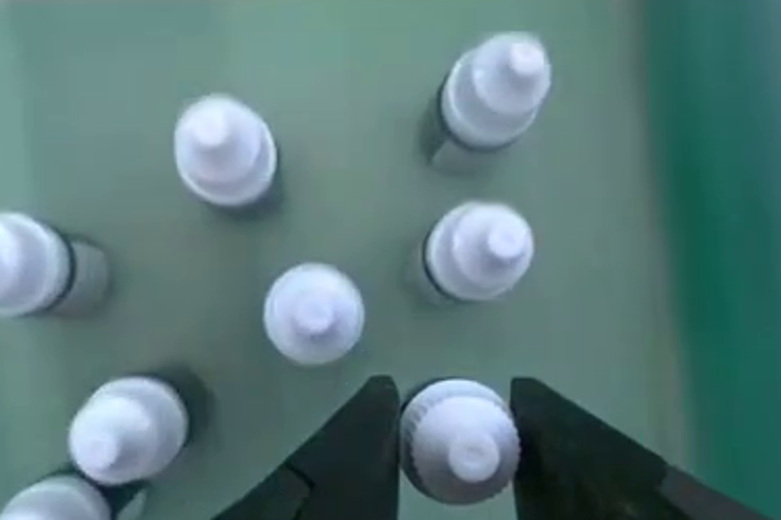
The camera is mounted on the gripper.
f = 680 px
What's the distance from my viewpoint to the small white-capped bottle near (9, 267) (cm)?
10.6 centimeters
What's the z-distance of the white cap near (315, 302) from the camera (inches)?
4.3 inches
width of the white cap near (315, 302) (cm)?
1.7 centimeters
